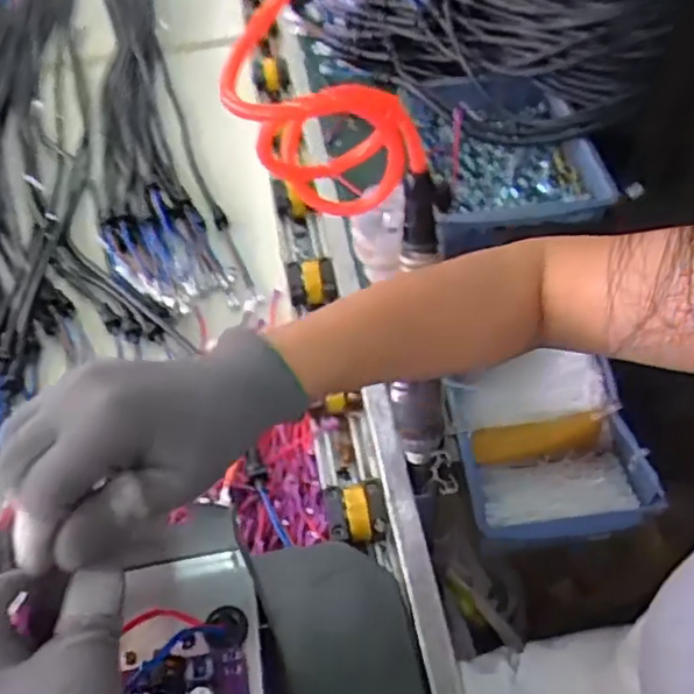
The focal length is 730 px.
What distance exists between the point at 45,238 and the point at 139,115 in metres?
0.247

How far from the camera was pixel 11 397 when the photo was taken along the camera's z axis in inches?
30.78

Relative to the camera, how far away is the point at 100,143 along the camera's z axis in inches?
40.50

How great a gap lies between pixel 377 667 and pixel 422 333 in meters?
0.270

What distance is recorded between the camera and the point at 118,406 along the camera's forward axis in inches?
12.40

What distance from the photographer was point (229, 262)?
887 mm

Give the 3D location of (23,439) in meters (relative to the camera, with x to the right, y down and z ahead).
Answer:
(-0.141, 0.040, 0.320)

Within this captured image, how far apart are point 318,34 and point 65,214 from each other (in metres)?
0.435

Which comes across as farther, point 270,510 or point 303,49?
point 303,49

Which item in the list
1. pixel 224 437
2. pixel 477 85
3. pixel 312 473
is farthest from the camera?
pixel 477 85

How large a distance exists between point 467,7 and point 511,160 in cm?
23.0

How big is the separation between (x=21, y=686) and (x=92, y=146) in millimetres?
887

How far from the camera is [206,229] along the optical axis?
914 mm

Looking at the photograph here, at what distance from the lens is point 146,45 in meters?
1.217

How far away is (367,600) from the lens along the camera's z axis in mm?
560

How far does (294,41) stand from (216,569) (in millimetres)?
803

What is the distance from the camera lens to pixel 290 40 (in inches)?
40.22

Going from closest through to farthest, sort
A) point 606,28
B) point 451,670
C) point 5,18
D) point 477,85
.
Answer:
1. point 451,670
2. point 606,28
3. point 477,85
4. point 5,18

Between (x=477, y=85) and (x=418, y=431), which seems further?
(x=477, y=85)

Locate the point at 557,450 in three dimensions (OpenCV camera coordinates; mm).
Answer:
(205, 101, 717)

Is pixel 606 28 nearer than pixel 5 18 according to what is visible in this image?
Yes

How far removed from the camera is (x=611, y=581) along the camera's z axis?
124.5 centimetres

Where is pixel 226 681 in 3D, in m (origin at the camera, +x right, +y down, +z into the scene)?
(-0.063, 0.174, 0.382)
